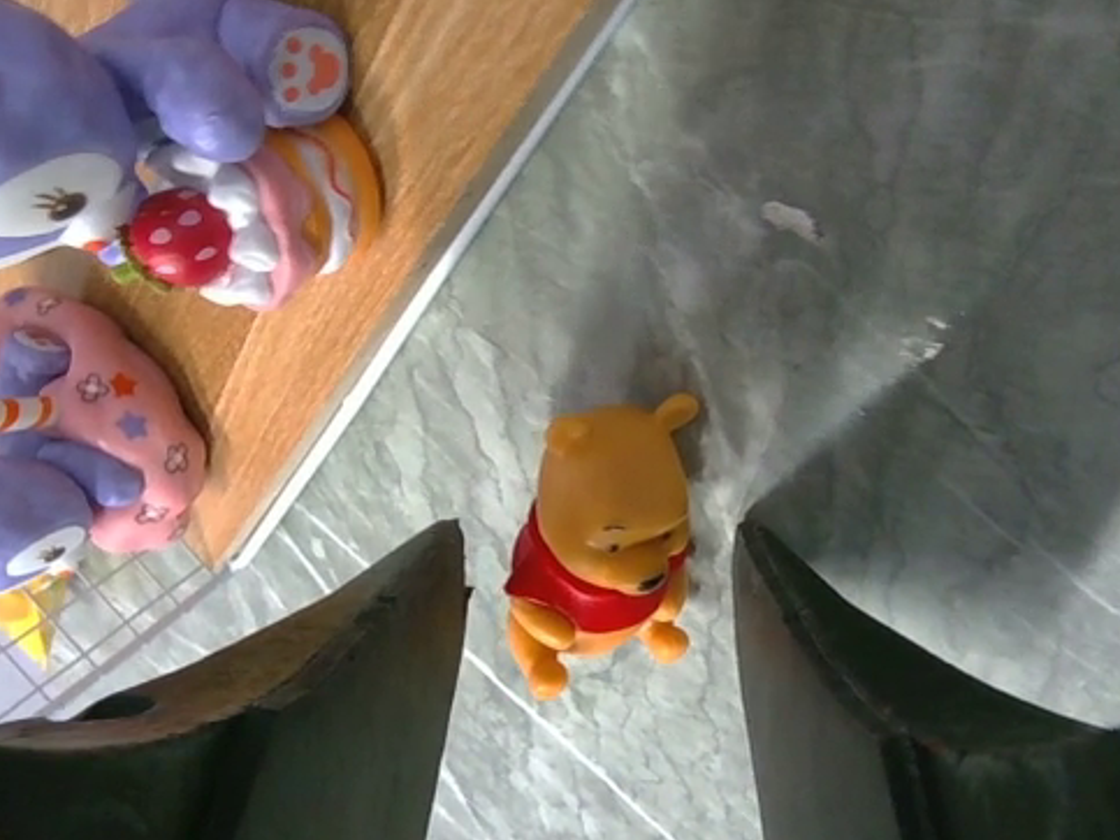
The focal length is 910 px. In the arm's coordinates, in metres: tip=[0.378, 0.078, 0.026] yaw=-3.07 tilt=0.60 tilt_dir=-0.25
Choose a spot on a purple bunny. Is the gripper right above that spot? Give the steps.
Purple bunny: pixel (12, 126)
Going straight down, the gripper lands at: (597, 549)
Error right in the picture ≈ -0.043 m
Error up in the picture ≈ 0.075 m
Picture right, in the arm's axes = (cos(yaw), sin(yaw)) = (cos(-3.07), sin(-3.07)) = (-0.997, -0.072)
Picture up, in the arm's axes = (-sin(yaw), cos(yaw)) = (0.072, -0.997)
Move = error right × picture right + error up × picture up = -0.043 × (-0.997, -0.072) + 0.075 × (0.072, -0.997) = (0.048, -0.072) m
Goal = tip + move = (0.378, 0.078) + (0.048, -0.072) = (0.426, 0.006) m
Length of the move = √(0.048² + (-0.072)²) = 0.087 m
Lined up (within 0.02 m)? 0.087 ≥ 0.02, so no
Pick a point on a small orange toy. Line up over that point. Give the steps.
Small orange toy: pixel (599, 578)
Going straight down, the gripper lands at: (597, 549)
Error right in the picture ≈ 0.006 m
Error up in the picture ≈ 0.007 m, ignoring height (the point only appears below the landing spot because of the viewpoint)
Picture right, in the arm's axes = (cos(yaw), sin(yaw)) = (cos(-3.07), sin(-3.07)) = (-0.997, -0.072)
Picture up, in the arm's axes = (-sin(yaw), cos(yaw)) = (0.072, -0.997)
Move = error right × picture right + error up × picture up = 0.006 × (-0.997, -0.072) + 0.007 × (0.072, -0.997) = (-0.005, -0.007) m
Goal = tip + move = (0.378, 0.078) + (-0.005, -0.007) = (0.373, 0.071) m
Length of the move = √((-0.005)² + (-0.007)²) = 0.009 m
Already lined up (within 0.02 m)? 0.009 < 0.02, so yes
